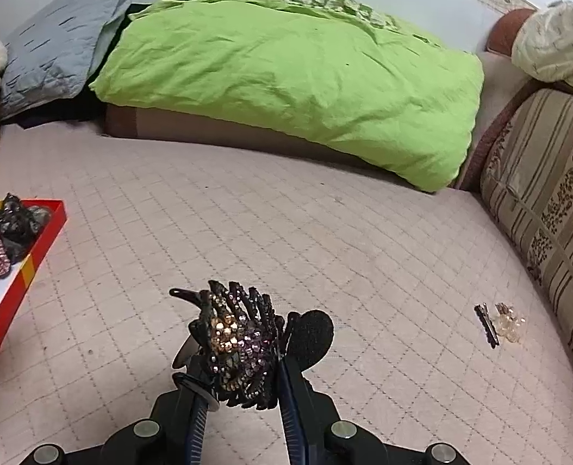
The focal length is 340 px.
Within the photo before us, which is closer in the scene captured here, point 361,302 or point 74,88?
point 361,302

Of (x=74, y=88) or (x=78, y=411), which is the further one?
(x=74, y=88)

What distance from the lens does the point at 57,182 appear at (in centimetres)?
45.1

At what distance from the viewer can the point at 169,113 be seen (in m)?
0.616

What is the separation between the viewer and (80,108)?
64.5cm

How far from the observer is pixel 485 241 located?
523 millimetres

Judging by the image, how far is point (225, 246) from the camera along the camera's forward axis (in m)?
0.392

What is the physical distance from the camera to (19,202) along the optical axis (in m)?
0.315

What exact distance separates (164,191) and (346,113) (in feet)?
1.045

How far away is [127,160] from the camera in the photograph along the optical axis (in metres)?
0.537

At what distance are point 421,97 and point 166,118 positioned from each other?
48.7 centimetres

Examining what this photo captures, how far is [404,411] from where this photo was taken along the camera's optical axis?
9.90 inches

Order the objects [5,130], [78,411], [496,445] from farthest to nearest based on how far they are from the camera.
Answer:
1. [5,130]
2. [496,445]
3. [78,411]

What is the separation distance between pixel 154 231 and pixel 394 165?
434mm

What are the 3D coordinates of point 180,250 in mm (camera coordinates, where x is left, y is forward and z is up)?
(122, 374, -19)

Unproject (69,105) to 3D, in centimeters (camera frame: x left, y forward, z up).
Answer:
(49.1, 62.6, 32.3)

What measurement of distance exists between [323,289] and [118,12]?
74.3 centimetres
